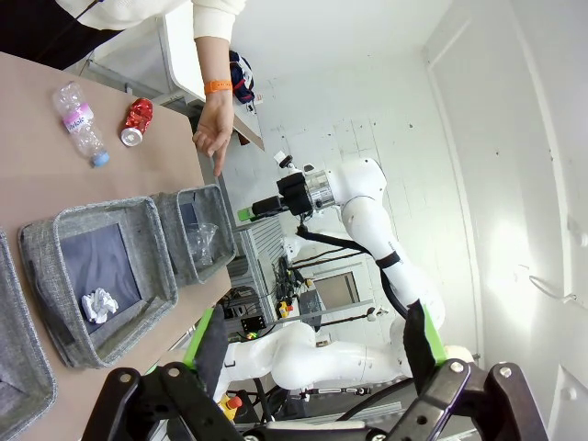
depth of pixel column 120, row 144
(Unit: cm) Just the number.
64.8
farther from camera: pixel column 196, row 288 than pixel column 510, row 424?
yes
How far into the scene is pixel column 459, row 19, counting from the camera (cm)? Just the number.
220.9
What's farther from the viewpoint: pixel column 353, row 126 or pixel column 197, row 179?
pixel column 353, row 126
